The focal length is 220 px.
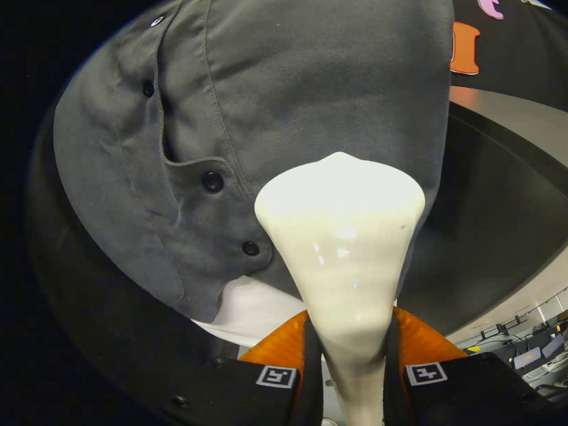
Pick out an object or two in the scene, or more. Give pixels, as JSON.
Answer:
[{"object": "hanging dark grey button-up shirt", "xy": [291, 93]}, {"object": "cream-white garment steamer", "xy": [343, 252]}]

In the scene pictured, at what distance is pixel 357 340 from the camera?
0.10 metres

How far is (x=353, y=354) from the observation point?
0.317 ft

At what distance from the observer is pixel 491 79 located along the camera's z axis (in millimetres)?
483

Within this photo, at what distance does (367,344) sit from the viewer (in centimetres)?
9.6

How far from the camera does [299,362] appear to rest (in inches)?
3.28

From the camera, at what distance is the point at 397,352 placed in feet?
0.25

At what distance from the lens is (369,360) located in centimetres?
9.3

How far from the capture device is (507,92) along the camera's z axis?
1.595 ft
